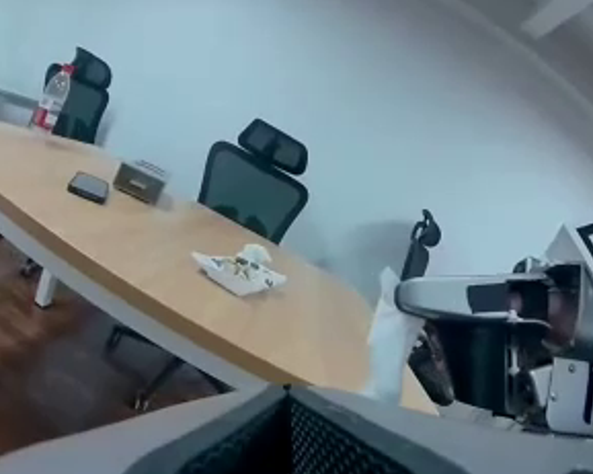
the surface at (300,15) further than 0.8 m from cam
Yes.
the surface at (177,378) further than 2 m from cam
No.
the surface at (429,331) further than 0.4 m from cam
No.
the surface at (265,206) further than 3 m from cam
No.
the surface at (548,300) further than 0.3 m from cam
No.
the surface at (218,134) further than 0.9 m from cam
Yes.
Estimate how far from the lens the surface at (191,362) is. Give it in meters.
Roughly 0.35 m.
